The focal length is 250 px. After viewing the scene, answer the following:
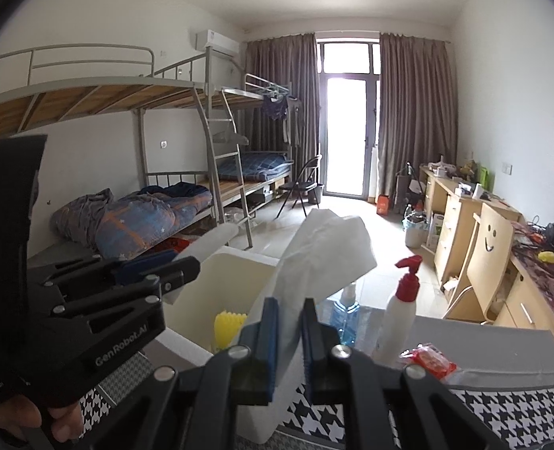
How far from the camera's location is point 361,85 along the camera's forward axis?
3.068 m

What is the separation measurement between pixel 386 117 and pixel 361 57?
107.1 centimetres

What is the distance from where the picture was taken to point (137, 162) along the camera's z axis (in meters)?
2.201

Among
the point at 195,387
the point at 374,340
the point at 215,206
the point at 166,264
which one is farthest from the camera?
the point at 215,206

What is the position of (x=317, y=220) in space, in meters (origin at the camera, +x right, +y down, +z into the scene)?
(0.028, -0.004, 0.170)

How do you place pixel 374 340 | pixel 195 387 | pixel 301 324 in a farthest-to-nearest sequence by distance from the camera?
pixel 374 340 > pixel 301 324 > pixel 195 387

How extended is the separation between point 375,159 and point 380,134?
1.317 ft

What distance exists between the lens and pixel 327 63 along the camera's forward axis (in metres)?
3.123

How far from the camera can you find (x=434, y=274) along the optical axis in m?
1.718

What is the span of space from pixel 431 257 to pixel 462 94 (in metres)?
2.293

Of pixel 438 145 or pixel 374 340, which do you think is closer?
pixel 374 340

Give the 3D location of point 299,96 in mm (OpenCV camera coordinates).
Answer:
(311, -1952, 3301)

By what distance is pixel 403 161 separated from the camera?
3024 millimetres

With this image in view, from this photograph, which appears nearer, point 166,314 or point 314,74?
point 166,314

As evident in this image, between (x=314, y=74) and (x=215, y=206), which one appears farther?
(x=314, y=74)

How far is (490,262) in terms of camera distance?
0.723m

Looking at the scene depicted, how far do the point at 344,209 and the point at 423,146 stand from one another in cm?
150.7

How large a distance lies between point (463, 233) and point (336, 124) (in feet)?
8.778

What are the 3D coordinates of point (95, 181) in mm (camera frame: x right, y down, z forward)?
(-1686, -434, 1779)

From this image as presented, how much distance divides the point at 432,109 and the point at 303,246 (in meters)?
3.668

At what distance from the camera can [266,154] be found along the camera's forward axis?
3.647 meters

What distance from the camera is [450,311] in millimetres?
1107

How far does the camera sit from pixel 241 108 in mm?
3124
